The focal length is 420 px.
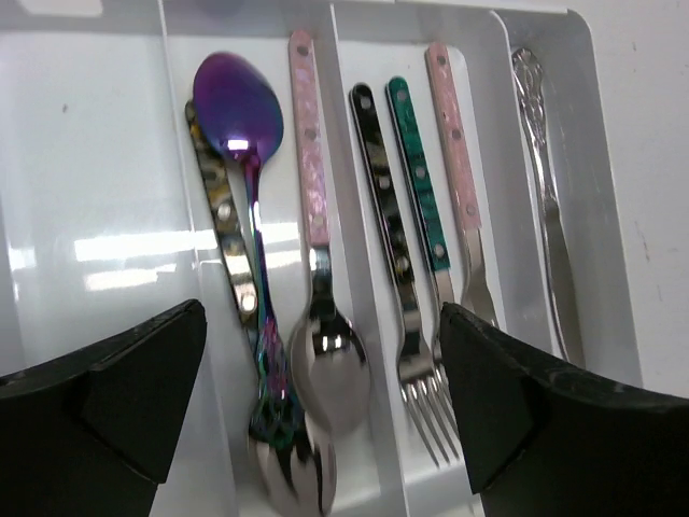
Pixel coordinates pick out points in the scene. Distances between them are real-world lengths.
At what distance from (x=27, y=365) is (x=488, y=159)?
270 millimetres

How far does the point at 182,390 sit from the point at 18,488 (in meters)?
0.061

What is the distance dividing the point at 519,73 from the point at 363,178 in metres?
0.142

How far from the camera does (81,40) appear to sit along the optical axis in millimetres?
196

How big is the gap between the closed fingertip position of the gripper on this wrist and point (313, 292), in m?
0.071

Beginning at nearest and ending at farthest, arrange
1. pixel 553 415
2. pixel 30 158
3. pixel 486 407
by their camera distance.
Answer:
1. pixel 553 415
2. pixel 486 407
3. pixel 30 158

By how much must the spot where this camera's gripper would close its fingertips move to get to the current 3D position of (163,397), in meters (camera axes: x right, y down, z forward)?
(-0.041, 0.020, -0.036)

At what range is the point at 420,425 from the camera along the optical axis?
0.781ft

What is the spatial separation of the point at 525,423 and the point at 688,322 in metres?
0.356

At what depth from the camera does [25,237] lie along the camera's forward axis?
0.607 ft

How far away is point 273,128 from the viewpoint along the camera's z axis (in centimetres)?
21.1

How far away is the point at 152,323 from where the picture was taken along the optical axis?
11.7 centimetres

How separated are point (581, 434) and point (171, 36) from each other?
23.4 centimetres

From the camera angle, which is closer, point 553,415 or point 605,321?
point 553,415

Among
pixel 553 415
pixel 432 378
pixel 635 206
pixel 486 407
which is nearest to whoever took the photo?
pixel 553 415

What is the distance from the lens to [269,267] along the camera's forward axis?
21.9cm

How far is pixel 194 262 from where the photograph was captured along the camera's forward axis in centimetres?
20.8

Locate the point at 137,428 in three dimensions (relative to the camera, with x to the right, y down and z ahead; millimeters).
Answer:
(-47, 39, 100)

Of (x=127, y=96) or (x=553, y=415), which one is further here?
(x=127, y=96)

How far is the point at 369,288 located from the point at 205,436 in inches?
4.37

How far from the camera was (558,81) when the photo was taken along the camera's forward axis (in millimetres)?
283

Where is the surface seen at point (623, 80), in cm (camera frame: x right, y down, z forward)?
(22.2, -14.1, 32.3)

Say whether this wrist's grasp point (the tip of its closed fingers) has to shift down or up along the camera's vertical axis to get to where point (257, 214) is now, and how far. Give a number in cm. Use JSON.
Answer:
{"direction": "up", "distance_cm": 4.0}

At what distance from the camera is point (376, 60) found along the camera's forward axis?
24.6 cm

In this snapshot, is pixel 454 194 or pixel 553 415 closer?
pixel 553 415

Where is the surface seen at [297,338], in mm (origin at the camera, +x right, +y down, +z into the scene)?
(-20, 39, 215)

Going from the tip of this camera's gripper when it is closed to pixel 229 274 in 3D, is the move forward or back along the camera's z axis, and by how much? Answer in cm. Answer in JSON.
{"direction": "forward", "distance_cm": 5.6}
